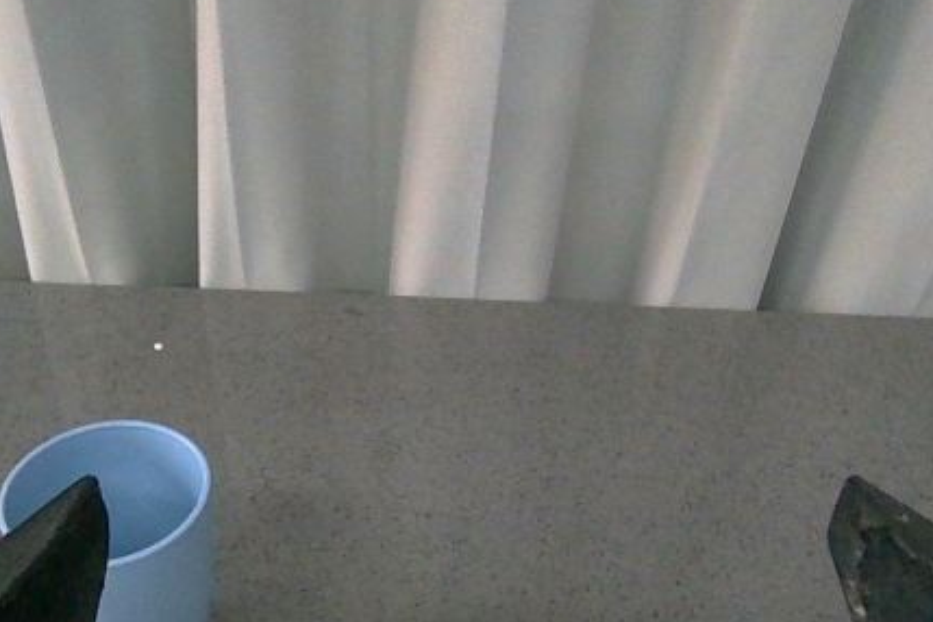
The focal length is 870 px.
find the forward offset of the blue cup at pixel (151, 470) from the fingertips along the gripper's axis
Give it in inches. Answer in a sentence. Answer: Only counting the approach direction, the blue cup at pixel (151, 470) is forward of the fingertip plane by 8.5 inches.
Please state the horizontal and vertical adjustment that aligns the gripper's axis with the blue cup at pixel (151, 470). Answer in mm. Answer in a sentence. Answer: The sideways and vertical offset from the gripper's axis to the blue cup at pixel (151, 470) is 107 millimetres to the left and 172 millimetres down.
